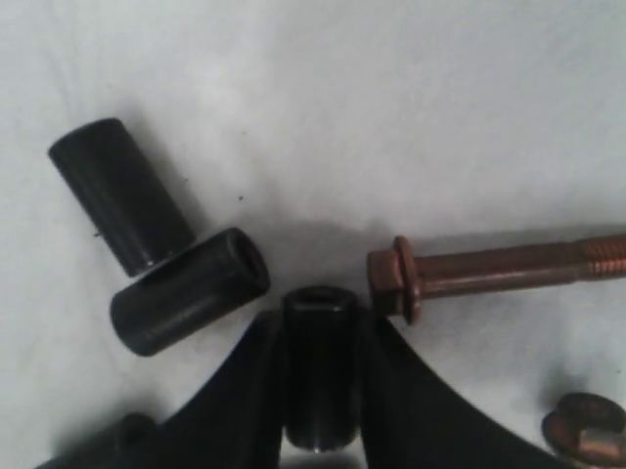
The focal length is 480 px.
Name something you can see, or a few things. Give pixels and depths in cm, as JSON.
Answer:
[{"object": "gripped sleeve", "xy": [319, 366], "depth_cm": 10.4}]

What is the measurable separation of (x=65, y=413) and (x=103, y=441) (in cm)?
1.8

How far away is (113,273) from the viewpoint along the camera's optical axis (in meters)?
0.126

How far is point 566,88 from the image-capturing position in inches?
4.47

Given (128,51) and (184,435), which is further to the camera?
(128,51)

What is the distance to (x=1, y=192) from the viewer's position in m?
0.124

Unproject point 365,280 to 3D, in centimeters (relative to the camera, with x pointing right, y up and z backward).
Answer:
(1.3, -1.7, -12.3)

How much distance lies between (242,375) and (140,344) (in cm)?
3.8

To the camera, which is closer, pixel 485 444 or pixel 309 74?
pixel 485 444

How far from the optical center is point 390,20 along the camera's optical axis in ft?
0.371

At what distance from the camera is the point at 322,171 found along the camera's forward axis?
119 millimetres

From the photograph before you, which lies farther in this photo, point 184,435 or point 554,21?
point 554,21

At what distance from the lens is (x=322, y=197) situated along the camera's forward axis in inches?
4.73

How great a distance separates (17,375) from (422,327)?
10.9 centimetres

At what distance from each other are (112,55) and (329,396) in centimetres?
9.4

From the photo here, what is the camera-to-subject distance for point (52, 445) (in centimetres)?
13.4

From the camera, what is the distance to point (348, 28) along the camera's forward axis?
114mm

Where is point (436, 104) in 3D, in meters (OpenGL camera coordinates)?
(0.029, 0.026, -0.115)
